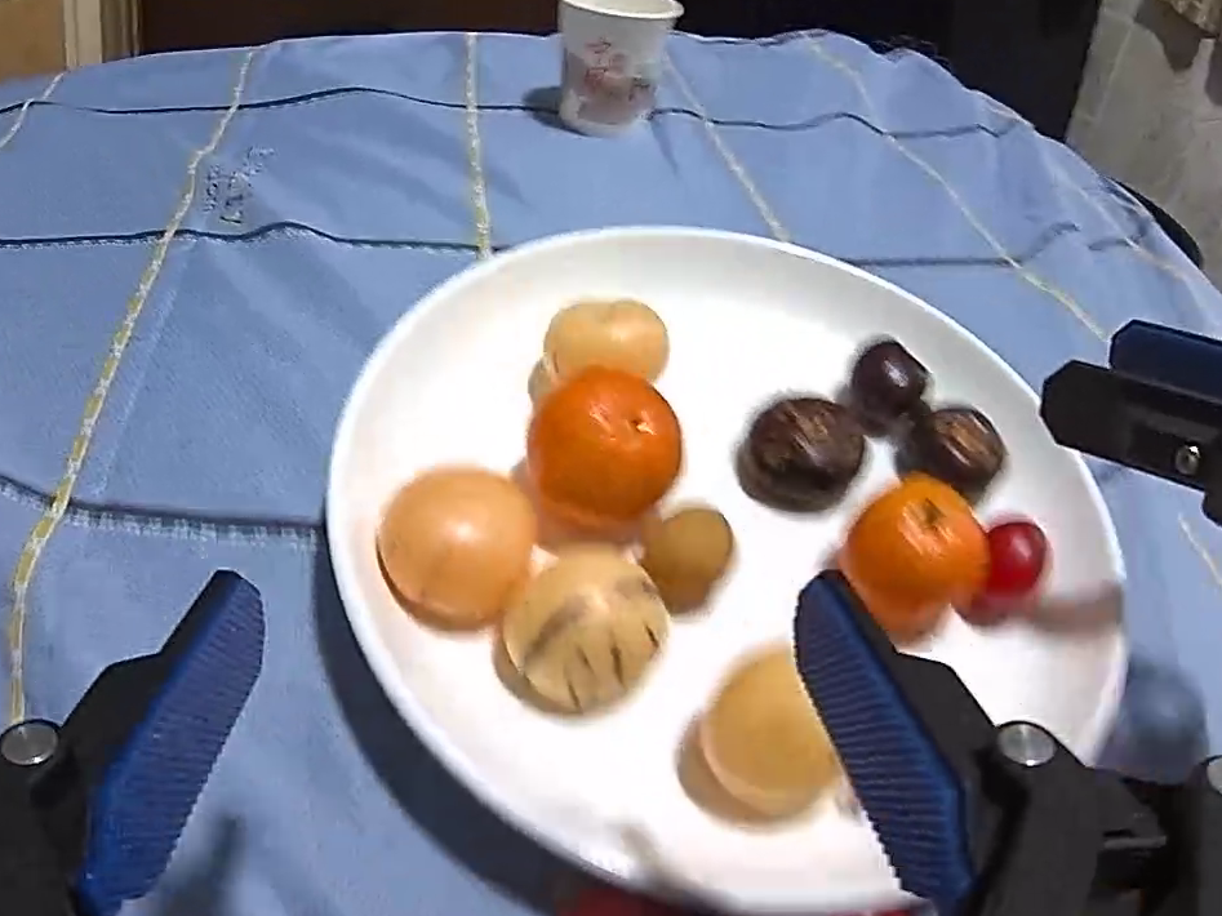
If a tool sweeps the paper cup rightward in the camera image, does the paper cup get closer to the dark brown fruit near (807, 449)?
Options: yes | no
yes
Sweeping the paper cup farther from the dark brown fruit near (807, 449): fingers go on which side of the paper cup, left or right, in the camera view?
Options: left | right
right
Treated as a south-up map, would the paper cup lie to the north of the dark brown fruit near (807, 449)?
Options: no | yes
no
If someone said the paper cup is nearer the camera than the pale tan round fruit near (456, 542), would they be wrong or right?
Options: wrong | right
wrong
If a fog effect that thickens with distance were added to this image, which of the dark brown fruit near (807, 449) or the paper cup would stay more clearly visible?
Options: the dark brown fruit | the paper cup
the dark brown fruit
